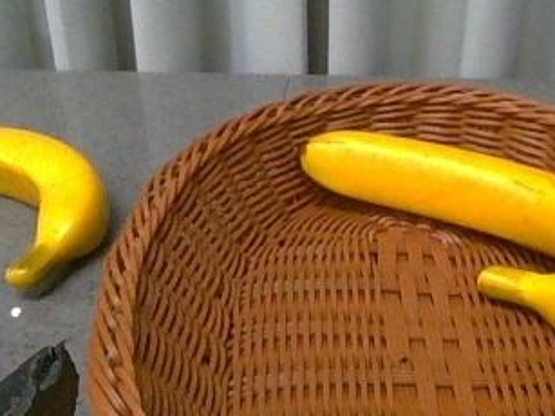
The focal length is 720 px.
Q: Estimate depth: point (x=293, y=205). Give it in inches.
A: ~16.3 inches.
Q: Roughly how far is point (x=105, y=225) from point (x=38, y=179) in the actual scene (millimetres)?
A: ~49 millimetres.
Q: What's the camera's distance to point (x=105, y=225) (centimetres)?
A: ~40.4 centimetres.
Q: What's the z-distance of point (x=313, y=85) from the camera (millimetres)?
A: ~630 millimetres.
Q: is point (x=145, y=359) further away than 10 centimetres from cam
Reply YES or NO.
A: YES.
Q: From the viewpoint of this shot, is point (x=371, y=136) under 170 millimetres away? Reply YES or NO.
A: NO.
